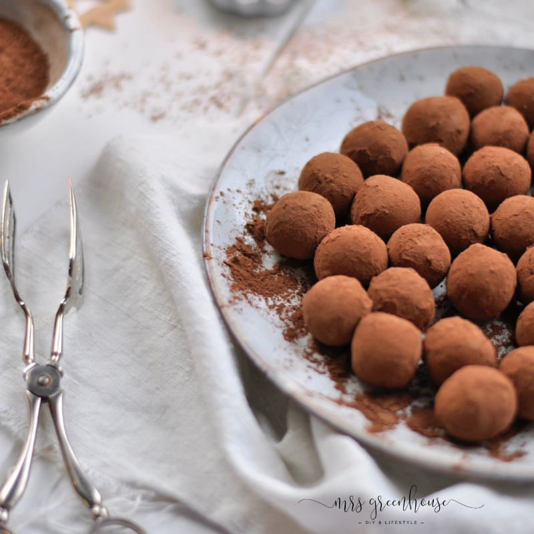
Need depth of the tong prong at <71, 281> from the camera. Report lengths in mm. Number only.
338
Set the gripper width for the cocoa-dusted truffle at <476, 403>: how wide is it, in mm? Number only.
28
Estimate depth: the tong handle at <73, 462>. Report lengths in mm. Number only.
287
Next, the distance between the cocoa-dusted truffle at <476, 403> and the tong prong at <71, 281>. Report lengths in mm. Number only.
165
